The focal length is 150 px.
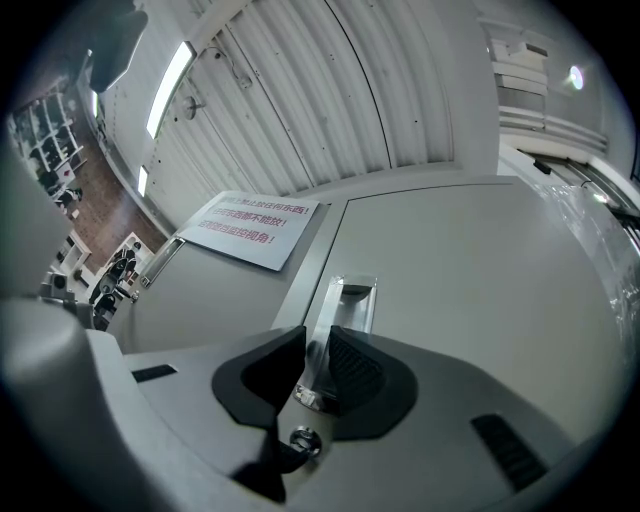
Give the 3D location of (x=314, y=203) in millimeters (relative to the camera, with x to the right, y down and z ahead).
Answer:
(-6, -88, 255)

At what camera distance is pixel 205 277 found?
0.167 metres

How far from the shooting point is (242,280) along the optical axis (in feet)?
0.541

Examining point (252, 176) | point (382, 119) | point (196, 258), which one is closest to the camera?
point (196, 258)

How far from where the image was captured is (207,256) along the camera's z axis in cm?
18.8

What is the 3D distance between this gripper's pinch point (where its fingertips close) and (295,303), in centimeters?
3.8

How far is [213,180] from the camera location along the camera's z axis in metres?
1.713

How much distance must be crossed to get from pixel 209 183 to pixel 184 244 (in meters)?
2.288

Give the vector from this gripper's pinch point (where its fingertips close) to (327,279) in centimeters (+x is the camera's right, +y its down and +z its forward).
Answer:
(1.6, -2.7, 4.3)

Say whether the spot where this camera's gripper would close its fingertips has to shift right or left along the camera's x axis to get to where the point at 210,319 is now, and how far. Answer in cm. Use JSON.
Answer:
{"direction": "left", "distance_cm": 10.8}

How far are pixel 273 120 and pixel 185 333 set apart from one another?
1.522 meters

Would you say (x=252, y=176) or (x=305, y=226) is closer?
(x=305, y=226)

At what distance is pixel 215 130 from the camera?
1.149 m

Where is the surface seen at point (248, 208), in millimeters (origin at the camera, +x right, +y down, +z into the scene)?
(-127, -83, 255)

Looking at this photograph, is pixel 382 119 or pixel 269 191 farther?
pixel 269 191

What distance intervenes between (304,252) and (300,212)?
0.085 metres

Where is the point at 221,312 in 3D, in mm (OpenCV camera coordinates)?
(-103, 63, 140)

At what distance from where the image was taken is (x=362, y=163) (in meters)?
1.112

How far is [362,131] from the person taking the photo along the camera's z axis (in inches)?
36.34

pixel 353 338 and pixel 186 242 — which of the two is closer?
pixel 353 338

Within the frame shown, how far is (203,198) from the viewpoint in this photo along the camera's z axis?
2070 millimetres

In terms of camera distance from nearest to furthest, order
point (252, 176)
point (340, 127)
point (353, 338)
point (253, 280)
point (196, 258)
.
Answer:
point (353, 338) < point (253, 280) < point (196, 258) < point (340, 127) < point (252, 176)

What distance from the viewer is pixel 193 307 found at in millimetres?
141

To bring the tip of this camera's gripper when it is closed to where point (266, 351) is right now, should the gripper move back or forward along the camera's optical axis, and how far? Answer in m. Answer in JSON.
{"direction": "back", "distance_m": 0.038}

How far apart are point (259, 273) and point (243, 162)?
1.770 meters

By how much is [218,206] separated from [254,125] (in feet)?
4.560

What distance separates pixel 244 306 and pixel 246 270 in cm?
4.6
